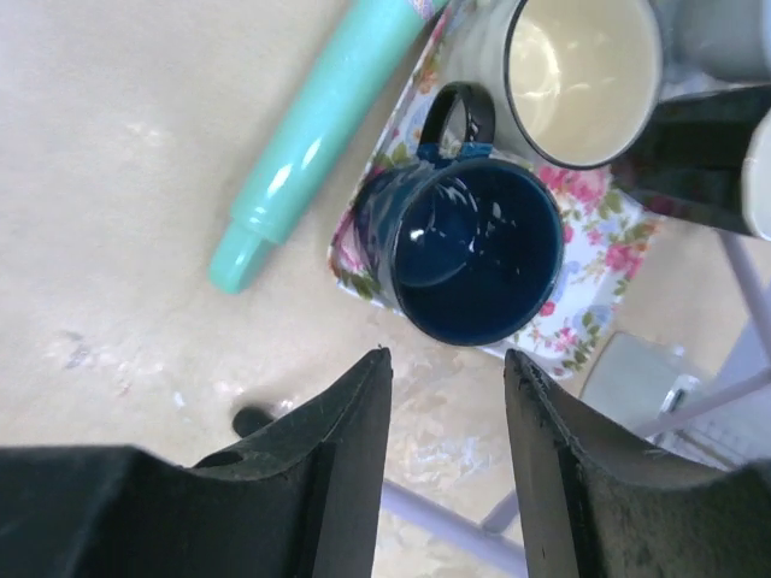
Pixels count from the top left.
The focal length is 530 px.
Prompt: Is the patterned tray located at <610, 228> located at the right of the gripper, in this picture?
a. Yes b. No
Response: a

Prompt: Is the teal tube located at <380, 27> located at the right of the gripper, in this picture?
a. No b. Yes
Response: a

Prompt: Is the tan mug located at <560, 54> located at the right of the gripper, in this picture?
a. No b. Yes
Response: b

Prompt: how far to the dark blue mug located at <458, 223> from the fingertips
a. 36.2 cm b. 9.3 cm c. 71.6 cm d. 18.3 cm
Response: d

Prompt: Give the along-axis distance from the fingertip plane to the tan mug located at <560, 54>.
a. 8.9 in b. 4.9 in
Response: a

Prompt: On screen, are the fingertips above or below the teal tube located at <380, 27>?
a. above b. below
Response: b

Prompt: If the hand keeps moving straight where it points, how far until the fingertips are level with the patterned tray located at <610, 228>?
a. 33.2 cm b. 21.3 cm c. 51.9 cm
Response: b

